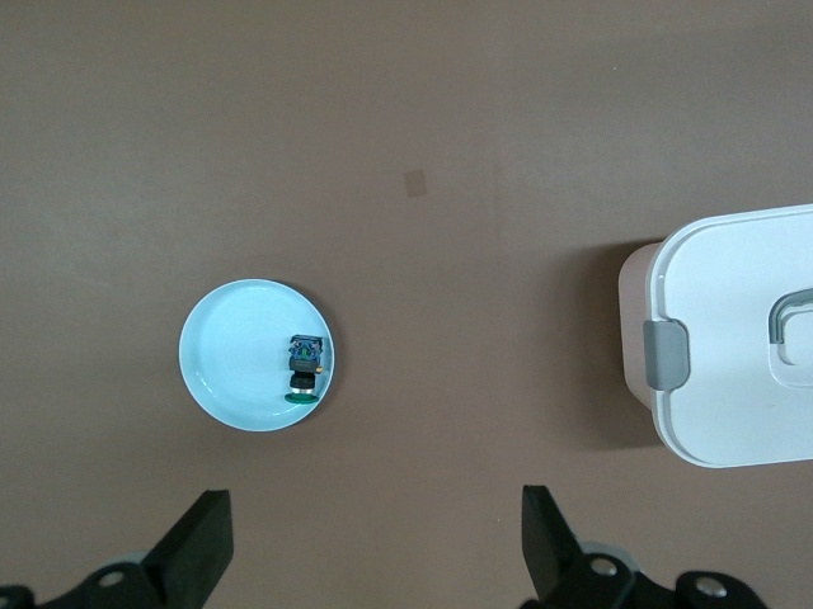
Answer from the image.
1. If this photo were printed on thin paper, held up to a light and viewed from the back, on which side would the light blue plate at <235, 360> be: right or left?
right
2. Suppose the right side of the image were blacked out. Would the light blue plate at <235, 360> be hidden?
no
